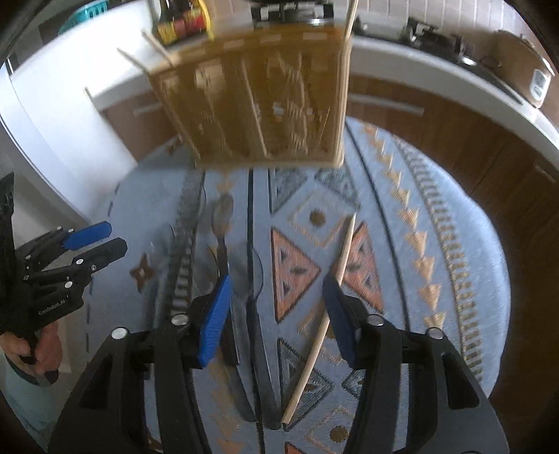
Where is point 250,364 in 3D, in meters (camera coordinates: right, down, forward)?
(-0.023, 0.113, 0.151)

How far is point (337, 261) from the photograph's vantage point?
182 millimetres

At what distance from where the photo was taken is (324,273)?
0.179 m

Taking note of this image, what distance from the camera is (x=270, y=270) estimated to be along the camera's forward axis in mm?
186

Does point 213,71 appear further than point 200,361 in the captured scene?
Yes

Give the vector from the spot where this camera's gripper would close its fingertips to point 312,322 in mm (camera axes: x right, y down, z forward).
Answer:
(26, 40, 32)

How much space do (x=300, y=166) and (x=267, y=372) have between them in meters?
0.210

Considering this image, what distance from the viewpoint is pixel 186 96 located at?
16.1 cm

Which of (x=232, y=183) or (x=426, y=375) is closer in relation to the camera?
(x=426, y=375)

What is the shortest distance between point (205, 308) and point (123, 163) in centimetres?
67.9

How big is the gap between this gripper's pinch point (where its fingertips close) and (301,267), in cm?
5.8

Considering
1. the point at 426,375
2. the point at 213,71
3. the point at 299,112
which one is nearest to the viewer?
the point at 426,375

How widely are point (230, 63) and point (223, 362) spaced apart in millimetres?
246

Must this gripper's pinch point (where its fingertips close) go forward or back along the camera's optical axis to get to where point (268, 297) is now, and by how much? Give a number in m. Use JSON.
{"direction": "forward", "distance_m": 0.046}

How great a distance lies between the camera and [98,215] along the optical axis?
26.1 cm

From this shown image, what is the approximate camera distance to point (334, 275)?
0.578 feet

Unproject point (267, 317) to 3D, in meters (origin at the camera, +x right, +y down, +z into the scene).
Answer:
(-0.010, 0.074, 0.168)

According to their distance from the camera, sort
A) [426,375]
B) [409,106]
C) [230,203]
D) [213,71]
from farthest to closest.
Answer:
[409,106] → [230,203] → [213,71] → [426,375]

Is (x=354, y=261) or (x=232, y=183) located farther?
(x=232, y=183)

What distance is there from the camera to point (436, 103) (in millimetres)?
240

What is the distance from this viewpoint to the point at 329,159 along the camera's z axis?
224 mm

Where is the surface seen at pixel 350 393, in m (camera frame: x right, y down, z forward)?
(0.058, 0.133, 0.128)

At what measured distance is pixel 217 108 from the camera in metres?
0.174

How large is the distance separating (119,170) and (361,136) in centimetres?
66.4

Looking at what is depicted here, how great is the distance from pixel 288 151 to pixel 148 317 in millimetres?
230

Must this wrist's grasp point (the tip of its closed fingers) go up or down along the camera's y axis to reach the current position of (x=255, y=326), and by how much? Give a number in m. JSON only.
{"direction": "down", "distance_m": 0.045}

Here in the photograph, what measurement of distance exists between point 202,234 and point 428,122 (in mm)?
403
